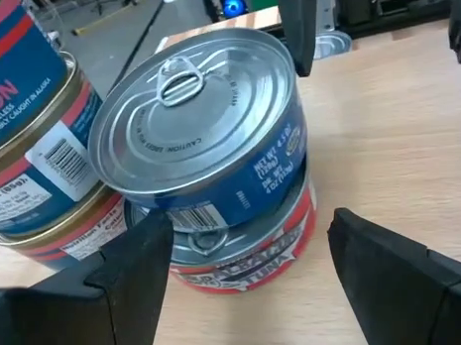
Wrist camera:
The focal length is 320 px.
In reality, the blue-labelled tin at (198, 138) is 0.07 m wide.
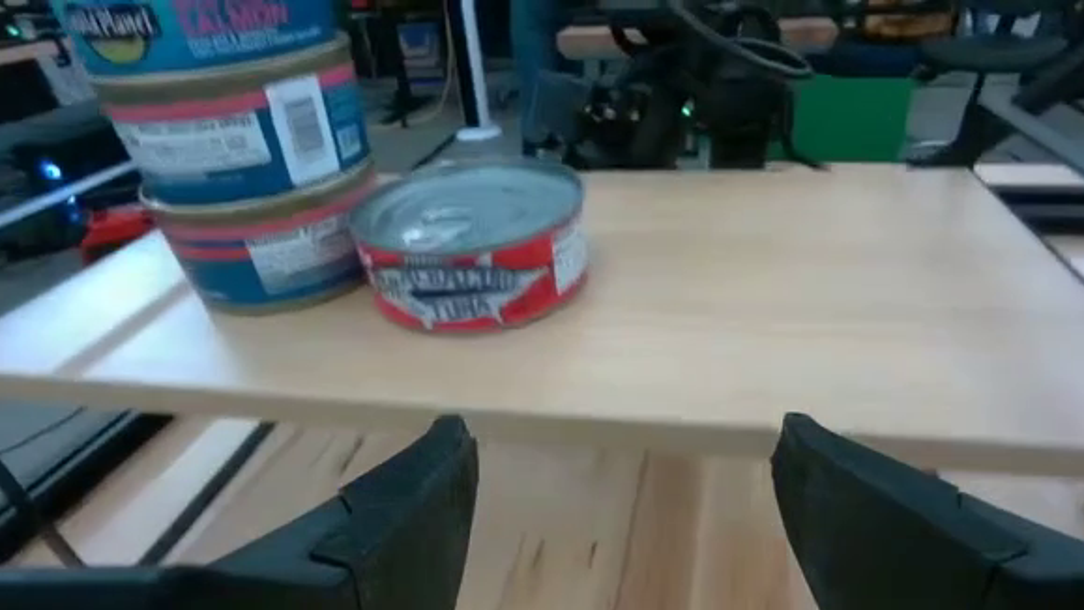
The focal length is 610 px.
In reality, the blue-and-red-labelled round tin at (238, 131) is 0.04 m wide.
